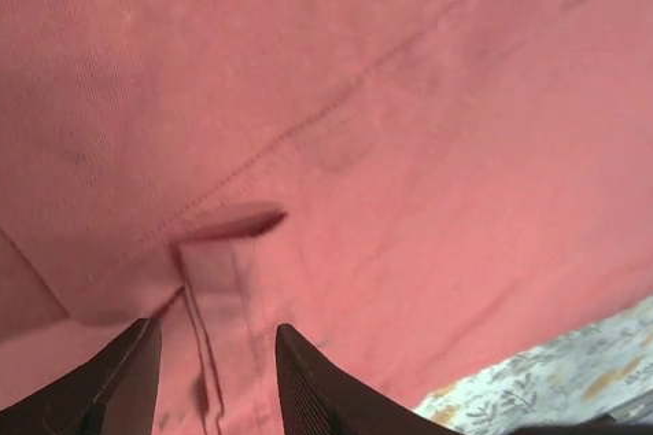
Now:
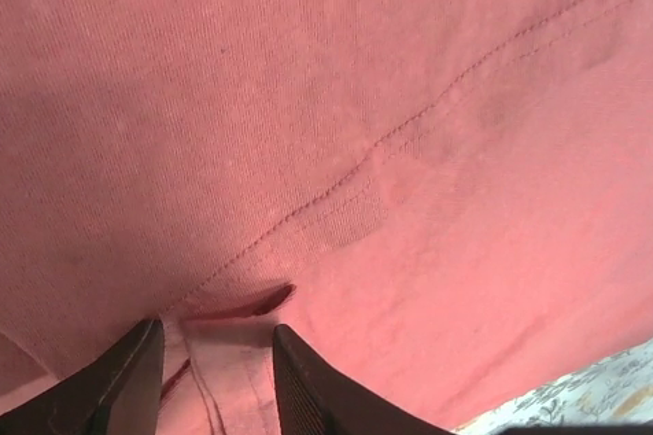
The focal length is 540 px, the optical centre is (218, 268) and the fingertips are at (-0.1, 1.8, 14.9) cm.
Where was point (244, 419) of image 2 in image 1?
[235, 352]
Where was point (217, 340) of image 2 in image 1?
[212, 263]
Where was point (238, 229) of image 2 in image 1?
[235, 144]
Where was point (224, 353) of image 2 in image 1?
[219, 278]
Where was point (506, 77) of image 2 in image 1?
[491, 12]
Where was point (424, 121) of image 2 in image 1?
[414, 49]
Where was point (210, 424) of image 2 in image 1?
[200, 359]
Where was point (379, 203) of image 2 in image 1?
[370, 130]
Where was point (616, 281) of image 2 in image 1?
[587, 250]
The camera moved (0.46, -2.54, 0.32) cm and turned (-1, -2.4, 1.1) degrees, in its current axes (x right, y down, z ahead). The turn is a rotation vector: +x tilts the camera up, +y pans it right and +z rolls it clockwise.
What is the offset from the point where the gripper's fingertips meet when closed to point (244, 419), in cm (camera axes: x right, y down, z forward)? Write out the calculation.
Same point in image 1: (235, 352)
Lens distortion: small
Corrected for the turn = (235, 352) rotated by (1, 2.4, -1.1) degrees = (259, 342)
Parallax in y = 342 - 419 = -77 px
Pixels from centre = 342 - 268 = 74 px
Depth = (focal length · move down - pixels from centre · move ahead) / parallax = (540 · (-2.54) - 74 · 0.32) / (-77) = (-1371.6 - 23.68) / (-77) = -1395.28 / (-77) = 18.1 cm
Right of the camera = (x - centre x) · depth / focal length = (244 - 218) · 18.1 / 540 = 0.9 cm
Down from the camera = (y - centre y) · depth / focal length = (419 - 268) · 18.1 / 540 = 5.1 cm
From the fingertips = (right, down, depth) - fingertips = (0.9, 5.1, 18.1) - (-0.1, 1.8, 14.9) = (1.0, 3.3, 3.2) cm
Between the fingers? no
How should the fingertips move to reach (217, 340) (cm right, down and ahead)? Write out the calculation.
Same point in image 1: (212, 263)
Lens distortion: small
Corrected for the turn = (212, 263) rotated by (1, 2.4, -1.1) degrees = (234, 253)
Parallax in y = 253 - 340 = -87 px
Pixels from centre = 253 - 268 = -15 px
Depth = (focal length · move down - pixels from centre · move ahead) / parallax = (540 · (-2.54) - (-15) · 0.32) / (-87) = (-1371.6 - (-4.8)) / (-87) = -1366.8 / (-87) = 15.7 cm
Right of the camera = (x - centre x) · depth / focal length = (217 - 218) · 15.7 / 540 = 0.0 cm
Down from the camera = (y - centre y) · depth / focal length = (340 - 268) · 15.7 / 540 = 2.1 cm
From the fingertips = (right, down, depth) - fingertips = (0.0, 2.1, 15.7) - (-0.1, 1.8, 14.9) = (0.1, 0.3, 0.8) cm
Between the fingers? yes
